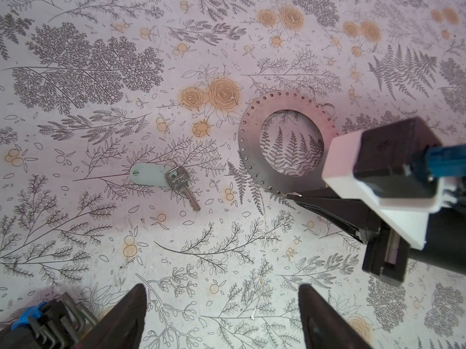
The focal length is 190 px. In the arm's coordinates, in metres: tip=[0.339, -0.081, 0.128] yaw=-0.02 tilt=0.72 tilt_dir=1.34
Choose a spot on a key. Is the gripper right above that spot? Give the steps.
Key: pixel (176, 176)
Going straight down, the gripper lands at: (201, 262)
Offset right in the image ≈ -0.030 m
Offset up in the image ≈ 0.086 m
Image right, in the arm's axes = (cos(yaw), sin(yaw)) = (cos(-0.02), sin(-0.02)) = (1.000, -0.020)
Image up, in the arm's axes = (-sin(yaw), cos(yaw)) = (0.020, 1.000)
Move = offset right × image right + offset up × image up = -0.030 × (1.000, -0.020) + 0.086 × (0.020, 1.000) = (-0.028, 0.087) m
Goal = tip + move = (0.339, -0.081) + (-0.028, 0.087) = (0.311, 0.006) m
Length of the move = √((-0.028)² + 0.087²) = 0.091 m
Lined up (within 0.02 m)? 0.091 ≥ 0.02, so no
